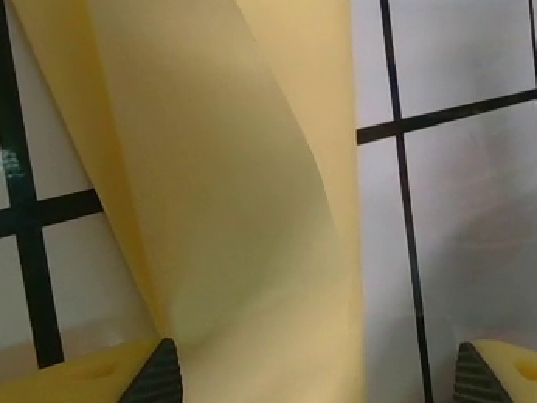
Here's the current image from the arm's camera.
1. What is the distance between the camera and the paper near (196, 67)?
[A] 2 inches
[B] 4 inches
B
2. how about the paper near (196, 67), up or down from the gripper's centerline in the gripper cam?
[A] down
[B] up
B
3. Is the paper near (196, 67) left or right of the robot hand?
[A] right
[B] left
B
